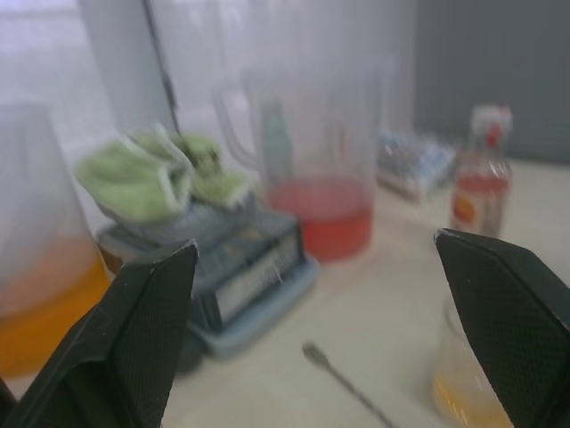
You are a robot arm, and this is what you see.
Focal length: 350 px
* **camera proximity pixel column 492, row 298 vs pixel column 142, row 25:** Pixel column 492, row 298
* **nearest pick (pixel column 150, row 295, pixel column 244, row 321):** Pixel column 150, row 295
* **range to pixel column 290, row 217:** 44.8 cm
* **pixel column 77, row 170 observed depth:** 39.2 cm
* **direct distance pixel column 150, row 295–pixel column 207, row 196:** 32.4 cm
